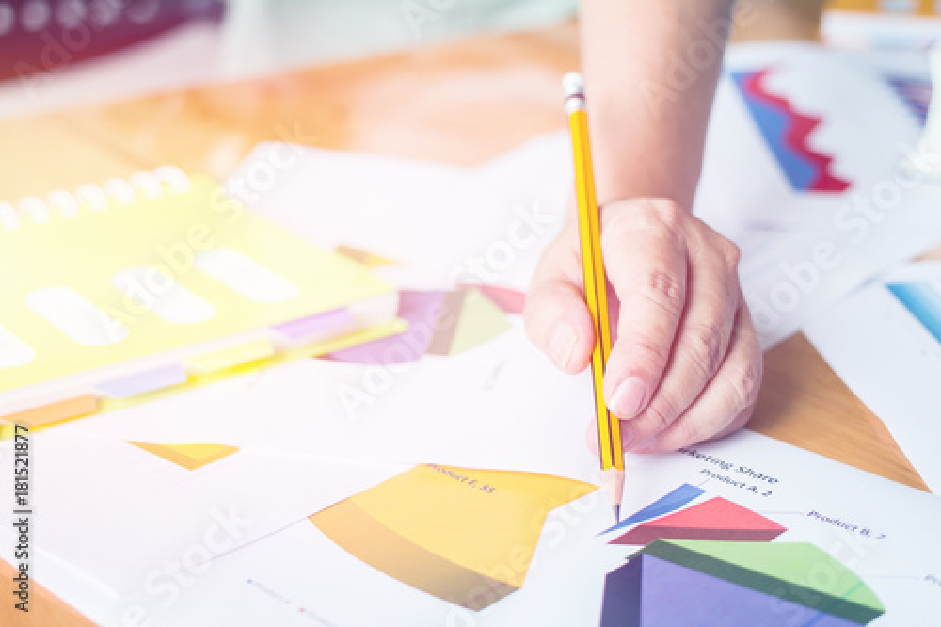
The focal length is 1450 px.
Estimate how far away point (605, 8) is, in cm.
69.5
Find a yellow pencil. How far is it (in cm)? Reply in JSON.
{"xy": [593, 290], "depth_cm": 56.3}
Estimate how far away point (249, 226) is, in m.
0.684
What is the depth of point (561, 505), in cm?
52.8
